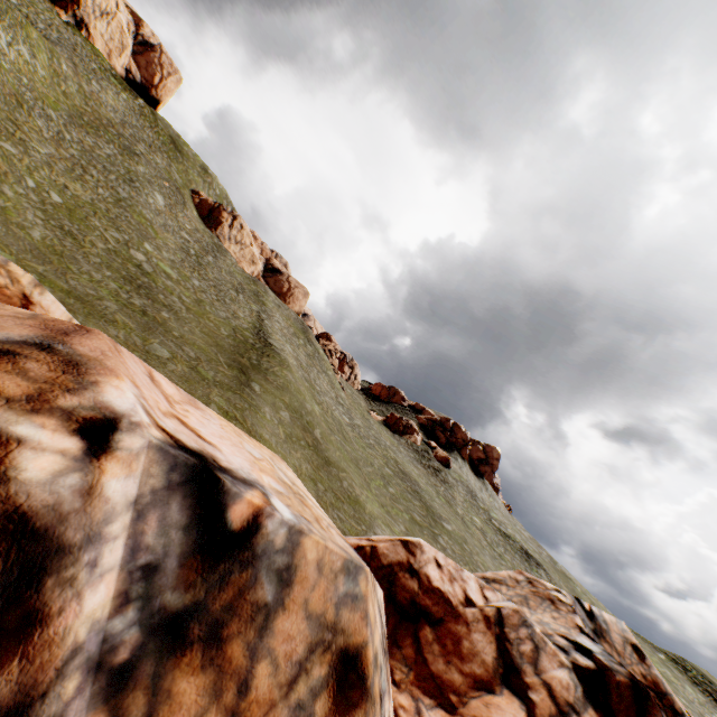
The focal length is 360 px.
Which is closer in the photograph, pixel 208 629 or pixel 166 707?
pixel 166 707

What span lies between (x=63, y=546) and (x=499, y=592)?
48.5 feet

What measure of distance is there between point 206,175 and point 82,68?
2511cm

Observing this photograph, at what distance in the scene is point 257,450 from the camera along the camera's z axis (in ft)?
20.1

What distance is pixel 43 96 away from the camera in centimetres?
3078

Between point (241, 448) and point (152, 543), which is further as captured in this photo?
point (241, 448)

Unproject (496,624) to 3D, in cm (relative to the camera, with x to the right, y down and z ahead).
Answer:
(394, 758, 1022)

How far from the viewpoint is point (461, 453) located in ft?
207

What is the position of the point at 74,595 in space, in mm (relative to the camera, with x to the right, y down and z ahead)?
(-1734, 1447, 2189)

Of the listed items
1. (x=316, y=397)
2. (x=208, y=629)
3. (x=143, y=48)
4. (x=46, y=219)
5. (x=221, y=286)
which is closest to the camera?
(x=208, y=629)

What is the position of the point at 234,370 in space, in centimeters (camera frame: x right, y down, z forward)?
(-813, 77, 2355)

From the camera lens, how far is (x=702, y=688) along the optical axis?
48125 mm

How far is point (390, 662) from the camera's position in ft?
28.0

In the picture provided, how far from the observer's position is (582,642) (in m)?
10.9

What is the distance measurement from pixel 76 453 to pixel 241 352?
26.3 m

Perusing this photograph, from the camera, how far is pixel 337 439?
29.9 meters

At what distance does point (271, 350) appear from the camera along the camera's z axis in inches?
1277

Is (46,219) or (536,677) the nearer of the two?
(536,677)

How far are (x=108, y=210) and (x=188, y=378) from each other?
66.0 feet

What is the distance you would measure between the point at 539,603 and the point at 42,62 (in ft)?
182

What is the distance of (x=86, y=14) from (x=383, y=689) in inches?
3350

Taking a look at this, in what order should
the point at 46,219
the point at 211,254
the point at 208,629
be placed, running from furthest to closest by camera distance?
the point at 211,254 → the point at 46,219 → the point at 208,629

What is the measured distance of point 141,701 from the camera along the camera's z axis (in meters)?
2.45
